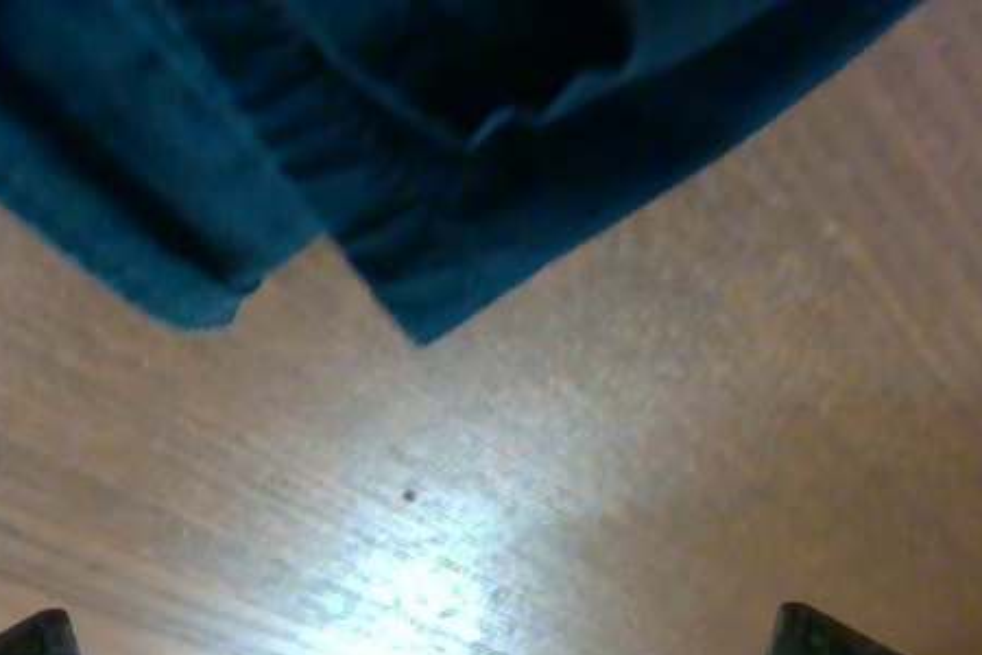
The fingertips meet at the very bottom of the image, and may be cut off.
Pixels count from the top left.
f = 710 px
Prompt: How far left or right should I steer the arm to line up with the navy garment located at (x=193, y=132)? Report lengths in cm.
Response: Left: 2.9 centimetres

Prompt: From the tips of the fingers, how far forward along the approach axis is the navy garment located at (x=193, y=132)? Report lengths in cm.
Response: Approximately 2.4 centimetres

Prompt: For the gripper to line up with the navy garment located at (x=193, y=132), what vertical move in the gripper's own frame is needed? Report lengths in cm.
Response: Up: 6.3 centimetres

